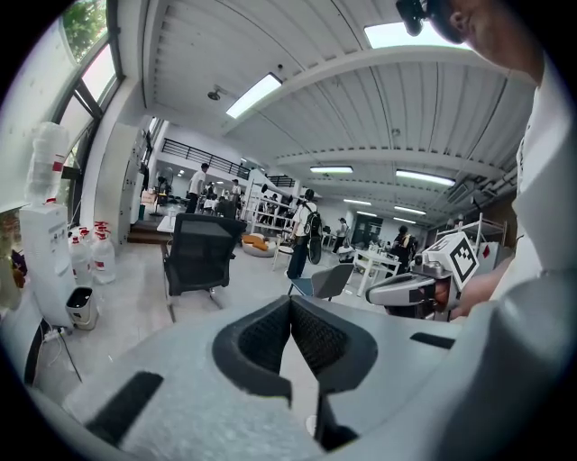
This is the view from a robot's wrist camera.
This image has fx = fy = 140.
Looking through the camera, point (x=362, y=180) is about 4.2 m away.
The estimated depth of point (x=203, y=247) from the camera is 0.8 m.
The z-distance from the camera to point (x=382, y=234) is 4.9 m.
